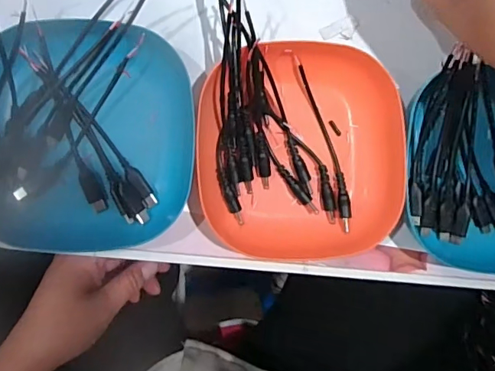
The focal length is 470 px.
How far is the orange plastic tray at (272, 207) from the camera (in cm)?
32.1
